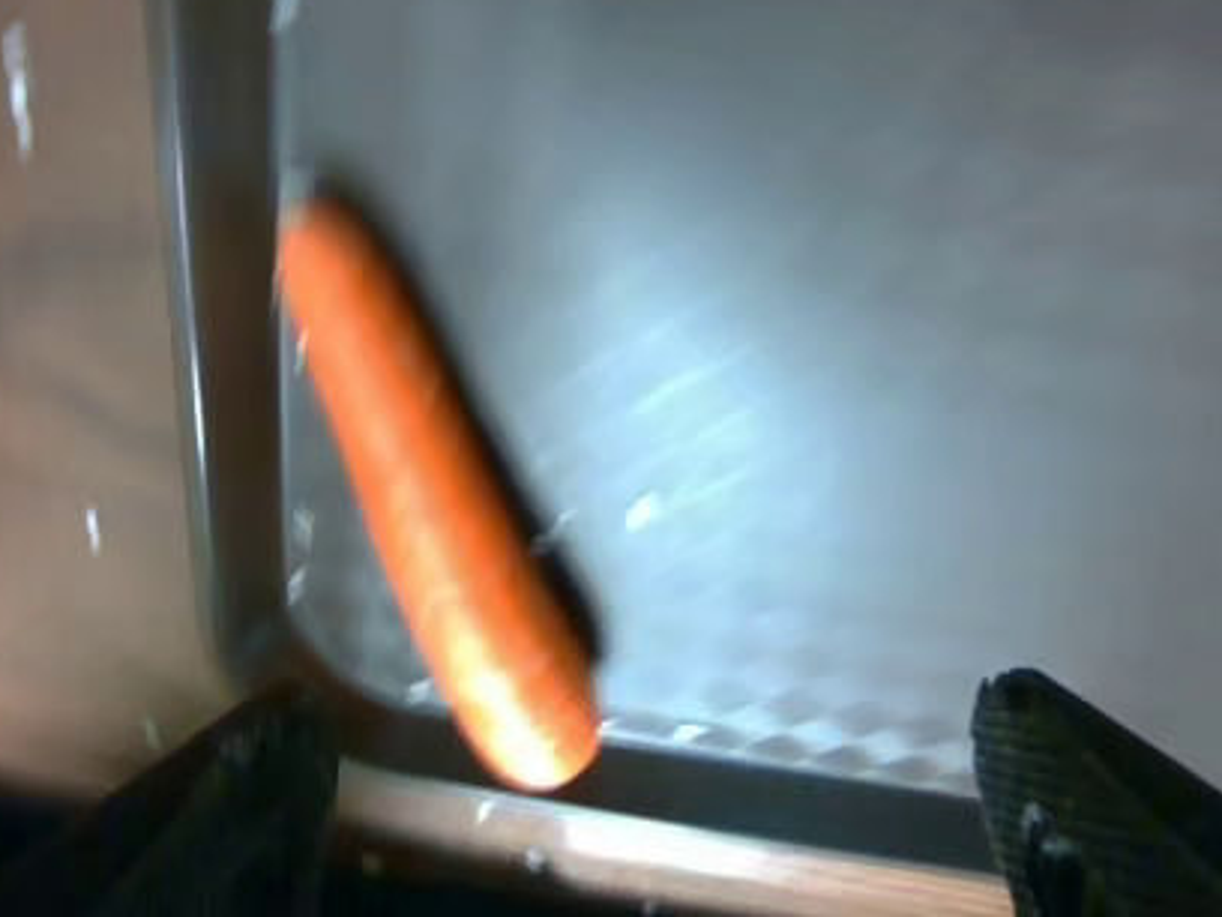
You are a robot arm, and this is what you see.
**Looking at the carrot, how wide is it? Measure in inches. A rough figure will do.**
1 in

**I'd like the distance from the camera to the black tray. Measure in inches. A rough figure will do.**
7 in

